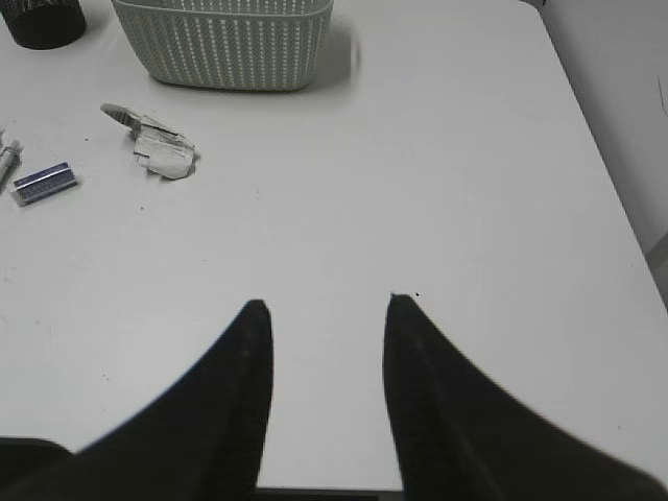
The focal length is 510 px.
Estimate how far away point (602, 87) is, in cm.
53.5
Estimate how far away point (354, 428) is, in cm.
31.8
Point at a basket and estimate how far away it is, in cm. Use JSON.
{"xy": [224, 42], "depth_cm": 45.7}
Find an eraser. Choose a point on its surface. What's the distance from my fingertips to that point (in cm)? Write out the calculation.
Where the fingertips would meet: at (331, 338), depth ≈ 12.1 cm
Eraser: at (42, 183), depth ≈ 41.2 cm
Forward = object depth − fingertip depth = 41.2 − 12.1 = 29.1 cm
Right of the fingertips ≈ -23.3 cm
Down from the fingertips ≈ -6.4 cm
Distance = √(forward² + right² + down²) = √(29.1² + (-23.3)² + (-6.4)²) = 37.8 cm
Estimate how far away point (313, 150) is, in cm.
46.4
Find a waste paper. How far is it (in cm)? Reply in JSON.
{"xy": [157, 144], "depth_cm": 45.4}
